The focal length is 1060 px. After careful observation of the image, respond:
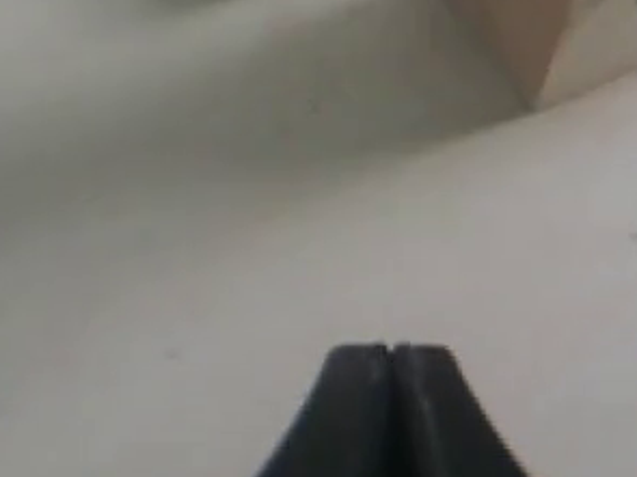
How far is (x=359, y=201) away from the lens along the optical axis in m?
0.367

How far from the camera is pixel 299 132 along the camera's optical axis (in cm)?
38.0

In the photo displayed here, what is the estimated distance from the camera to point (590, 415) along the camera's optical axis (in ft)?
1.092

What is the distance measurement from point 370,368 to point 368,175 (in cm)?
26.5

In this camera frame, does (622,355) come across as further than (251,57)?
No

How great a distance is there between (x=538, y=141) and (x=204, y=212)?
0.403 ft

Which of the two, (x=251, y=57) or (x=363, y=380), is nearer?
(x=363, y=380)

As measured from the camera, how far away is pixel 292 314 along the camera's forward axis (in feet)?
1.137

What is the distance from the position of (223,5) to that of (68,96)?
0.069m

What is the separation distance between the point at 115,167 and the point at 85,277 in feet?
0.139

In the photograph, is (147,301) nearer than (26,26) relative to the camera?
Yes

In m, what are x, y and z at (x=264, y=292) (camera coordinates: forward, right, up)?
(0.350, -0.017, -0.017)

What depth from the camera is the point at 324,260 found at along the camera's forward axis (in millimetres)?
356

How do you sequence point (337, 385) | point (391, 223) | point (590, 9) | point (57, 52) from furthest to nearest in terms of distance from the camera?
point (57, 52)
point (391, 223)
point (590, 9)
point (337, 385)

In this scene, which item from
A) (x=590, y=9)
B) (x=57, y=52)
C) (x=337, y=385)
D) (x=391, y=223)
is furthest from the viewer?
(x=57, y=52)

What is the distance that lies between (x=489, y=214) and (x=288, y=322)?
0.080 metres

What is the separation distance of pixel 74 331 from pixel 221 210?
61 millimetres

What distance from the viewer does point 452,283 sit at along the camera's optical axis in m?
0.353

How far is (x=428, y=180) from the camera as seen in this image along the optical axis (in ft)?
1.220

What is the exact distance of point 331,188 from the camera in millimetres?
369

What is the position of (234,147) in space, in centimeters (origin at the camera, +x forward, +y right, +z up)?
(37.6, -3.0, 3.2)

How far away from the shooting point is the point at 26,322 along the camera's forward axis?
34.4cm

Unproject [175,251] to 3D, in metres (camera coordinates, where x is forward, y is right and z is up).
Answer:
(0.356, -0.047, -0.004)
